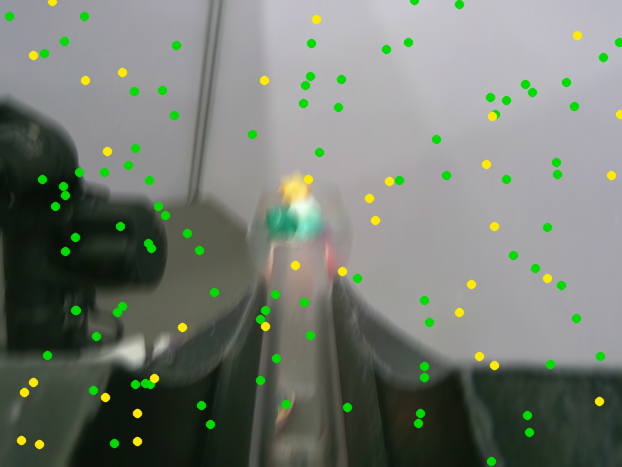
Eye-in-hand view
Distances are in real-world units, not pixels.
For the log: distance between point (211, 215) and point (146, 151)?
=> approx. 0.229 meters
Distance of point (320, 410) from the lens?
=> approx. 0.102 meters
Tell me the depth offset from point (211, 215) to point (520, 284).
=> approx. -0.442 meters
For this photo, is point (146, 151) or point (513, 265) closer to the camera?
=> point (513, 265)
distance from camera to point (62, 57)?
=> approx. 0.751 meters
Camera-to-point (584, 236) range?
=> approx. 0.499 meters
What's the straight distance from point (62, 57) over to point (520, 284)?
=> approx. 0.934 meters
